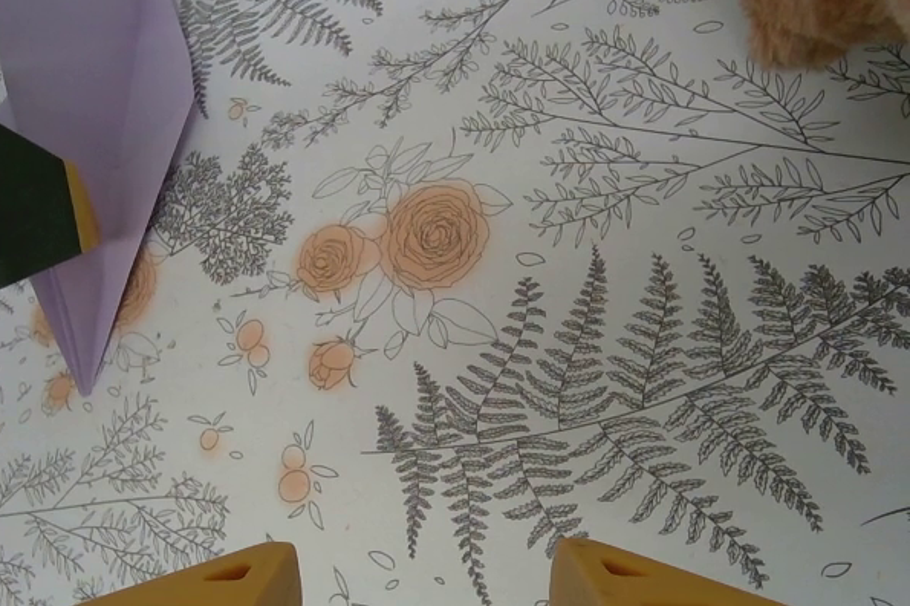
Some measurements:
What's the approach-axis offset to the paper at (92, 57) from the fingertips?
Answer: 25.4 centimeters.
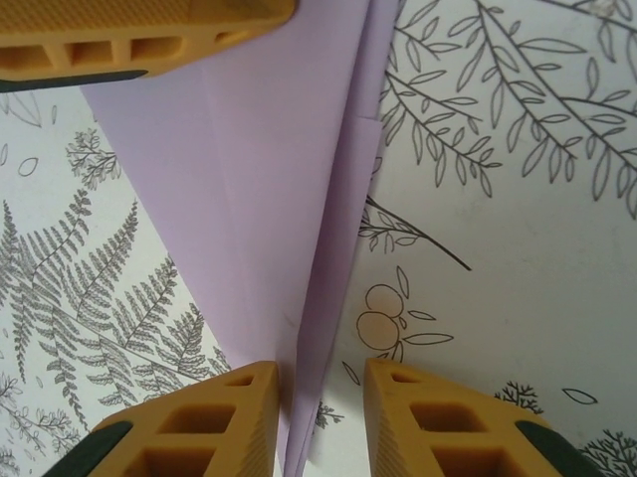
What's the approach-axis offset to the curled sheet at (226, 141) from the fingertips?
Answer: 2.8 centimeters.
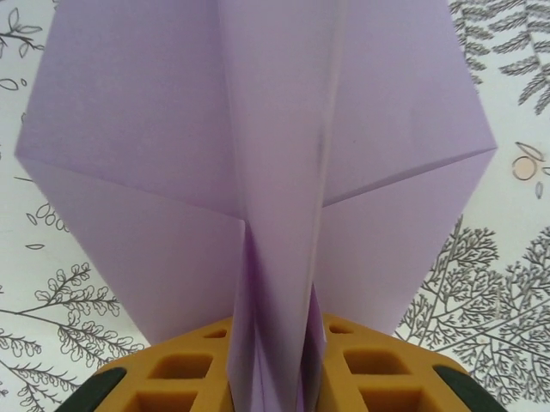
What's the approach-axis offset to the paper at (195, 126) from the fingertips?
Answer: 1.7 centimeters.
